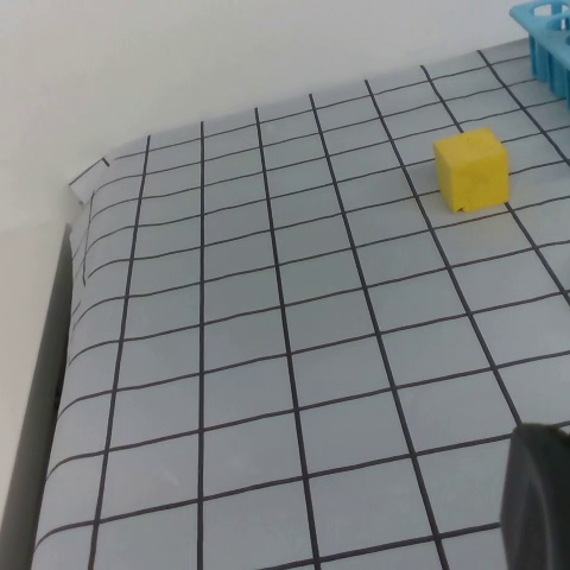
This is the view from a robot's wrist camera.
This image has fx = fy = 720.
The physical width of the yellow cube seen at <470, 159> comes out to 1.7 in.
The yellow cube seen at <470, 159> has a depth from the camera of 17.6 in.
